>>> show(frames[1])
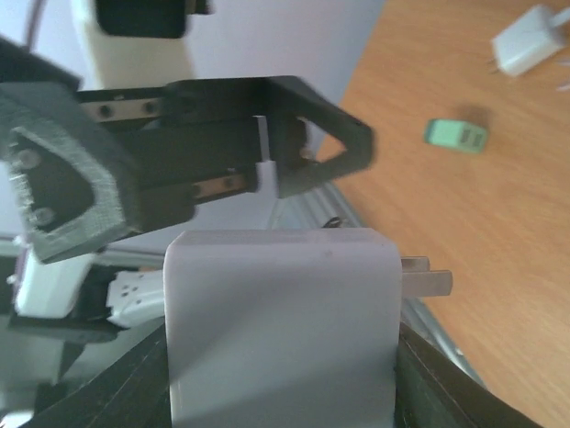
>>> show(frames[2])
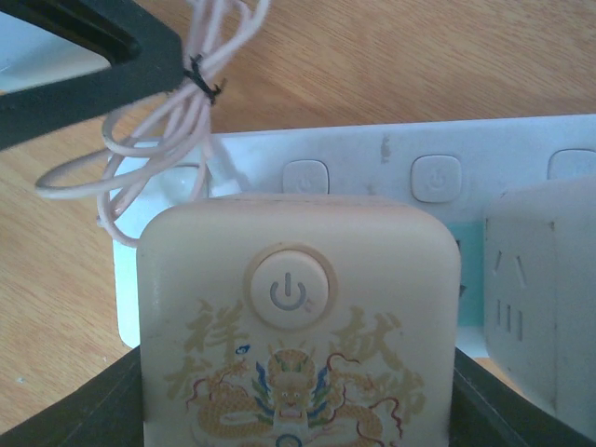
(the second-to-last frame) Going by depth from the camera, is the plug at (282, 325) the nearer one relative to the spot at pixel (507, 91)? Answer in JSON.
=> {"result": true}
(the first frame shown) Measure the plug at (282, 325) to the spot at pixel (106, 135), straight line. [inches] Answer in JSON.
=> {"result_in": 3.0}
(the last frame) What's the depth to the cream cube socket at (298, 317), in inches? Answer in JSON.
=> {"result_in": 2.5}
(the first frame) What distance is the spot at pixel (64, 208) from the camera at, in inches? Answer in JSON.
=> {"result_in": 5.2}
